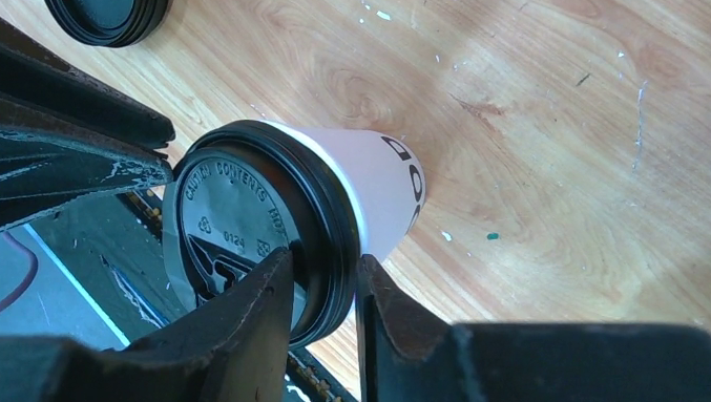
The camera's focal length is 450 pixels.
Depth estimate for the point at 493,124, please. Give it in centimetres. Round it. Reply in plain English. About 23 centimetres.
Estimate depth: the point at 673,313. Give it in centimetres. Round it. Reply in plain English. Looks like 21 centimetres.
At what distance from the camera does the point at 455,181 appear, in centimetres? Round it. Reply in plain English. It's roughly 25 centimetres from the lens.
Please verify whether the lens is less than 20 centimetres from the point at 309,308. yes
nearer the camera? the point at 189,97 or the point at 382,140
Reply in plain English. The point at 382,140 sits closer.
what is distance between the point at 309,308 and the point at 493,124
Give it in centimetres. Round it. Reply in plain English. Close to 14 centimetres.
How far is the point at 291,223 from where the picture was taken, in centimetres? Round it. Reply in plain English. Roughly 14 centimetres from the viewpoint.
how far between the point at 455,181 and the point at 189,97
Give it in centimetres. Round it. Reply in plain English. I'd say 20 centimetres.
